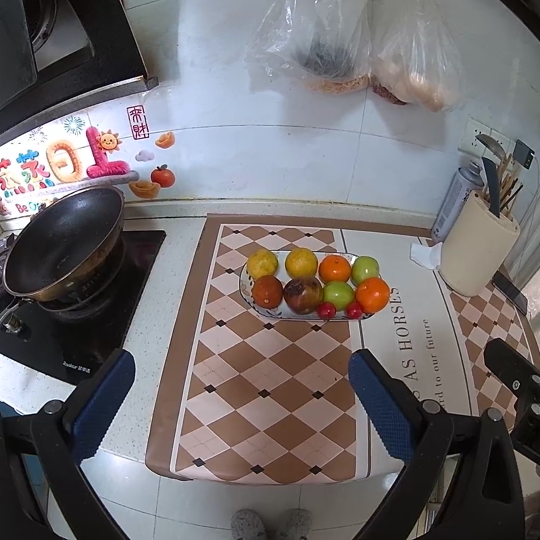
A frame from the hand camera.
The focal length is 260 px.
Operator: For a person standing where the camera is and facing the same way, which hand, right or left, is farther from the black wok?
A: left
B: right
Robot: B
Operator: With the camera looking straight north, which compass direction, east or west, leads from the black wok toward the dark brown fruit @ (268, 289)?
A: west
B: east
Robot: B
